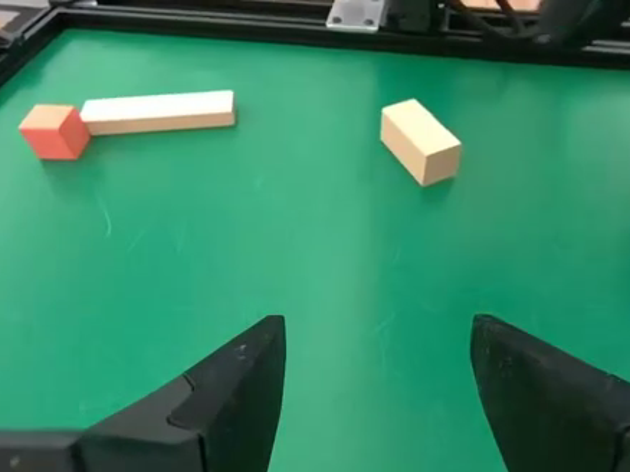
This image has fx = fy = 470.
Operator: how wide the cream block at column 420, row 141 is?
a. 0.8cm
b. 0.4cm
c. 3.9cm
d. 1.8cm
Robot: c
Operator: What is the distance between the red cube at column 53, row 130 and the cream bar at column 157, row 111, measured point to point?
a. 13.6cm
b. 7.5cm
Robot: b
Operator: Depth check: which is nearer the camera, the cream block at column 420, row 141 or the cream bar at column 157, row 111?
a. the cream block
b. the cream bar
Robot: a
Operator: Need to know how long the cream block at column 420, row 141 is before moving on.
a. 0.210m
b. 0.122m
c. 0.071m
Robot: c
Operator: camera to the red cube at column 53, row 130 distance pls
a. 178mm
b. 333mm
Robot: b
